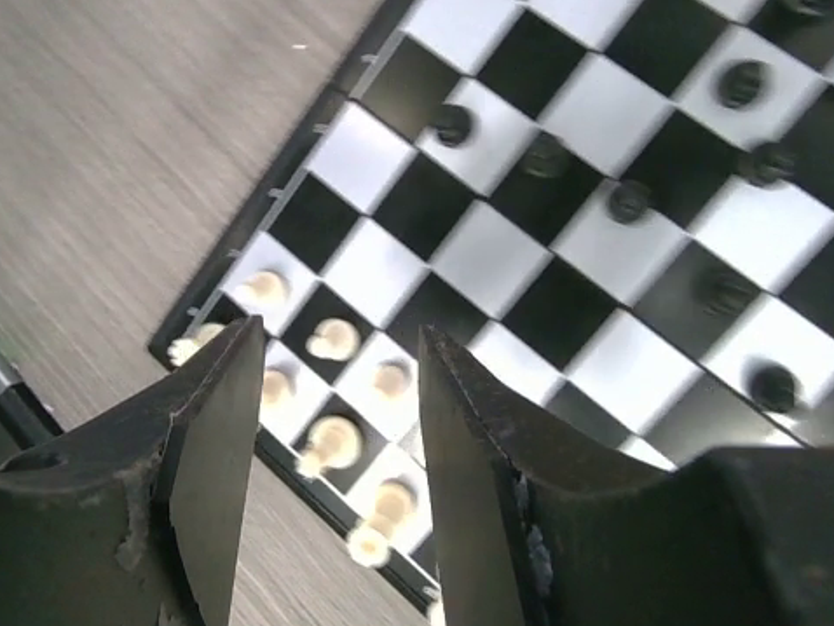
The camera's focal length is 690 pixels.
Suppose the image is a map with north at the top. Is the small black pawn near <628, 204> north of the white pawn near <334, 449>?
yes
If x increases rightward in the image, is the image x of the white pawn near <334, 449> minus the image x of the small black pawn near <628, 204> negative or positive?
negative
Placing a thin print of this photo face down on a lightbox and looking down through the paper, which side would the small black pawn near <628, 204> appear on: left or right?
left
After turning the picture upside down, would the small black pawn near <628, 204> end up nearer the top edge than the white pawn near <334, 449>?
no
